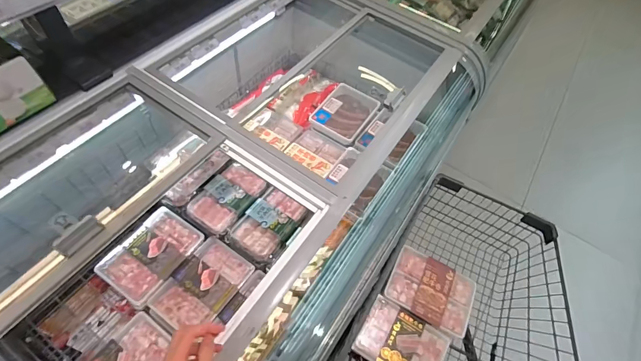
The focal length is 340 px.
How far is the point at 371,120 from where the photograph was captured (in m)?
1.241

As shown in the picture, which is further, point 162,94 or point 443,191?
point 443,191

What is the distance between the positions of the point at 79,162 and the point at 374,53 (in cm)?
100.3

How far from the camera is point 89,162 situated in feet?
2.890

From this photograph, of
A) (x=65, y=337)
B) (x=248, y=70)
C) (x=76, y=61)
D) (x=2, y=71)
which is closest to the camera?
(x=2, y=71)

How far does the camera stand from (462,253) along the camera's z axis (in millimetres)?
1129

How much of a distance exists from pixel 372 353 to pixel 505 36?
1450 millimetres

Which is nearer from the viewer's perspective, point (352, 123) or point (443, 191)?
point (443, 191)

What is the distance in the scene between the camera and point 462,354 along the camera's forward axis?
99.1 cm

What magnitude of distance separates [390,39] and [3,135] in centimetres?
112.3

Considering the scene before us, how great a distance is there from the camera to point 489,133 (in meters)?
2.145

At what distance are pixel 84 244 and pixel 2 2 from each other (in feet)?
1.479

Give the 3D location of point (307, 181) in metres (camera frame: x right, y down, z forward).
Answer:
(-0.030, 0.003, 0.771)

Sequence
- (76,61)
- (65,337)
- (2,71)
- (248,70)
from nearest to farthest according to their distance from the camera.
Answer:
1. (2,71)
2. (76,61)
3. (65,337)
4. (248,70)

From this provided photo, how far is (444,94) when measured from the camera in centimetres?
116.6

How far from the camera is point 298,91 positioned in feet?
4.224

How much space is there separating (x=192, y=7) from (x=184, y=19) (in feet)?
0.178

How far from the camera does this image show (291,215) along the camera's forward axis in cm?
101.7

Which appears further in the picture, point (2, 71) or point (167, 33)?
point (167, 33)

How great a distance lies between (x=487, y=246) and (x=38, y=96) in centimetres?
131.7

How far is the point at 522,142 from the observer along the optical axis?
2.013 metres

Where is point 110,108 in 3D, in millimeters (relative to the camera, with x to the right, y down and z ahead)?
(-538, -185, 867)

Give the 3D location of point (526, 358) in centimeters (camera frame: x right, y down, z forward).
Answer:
(51.1, 44.2, 84.0)
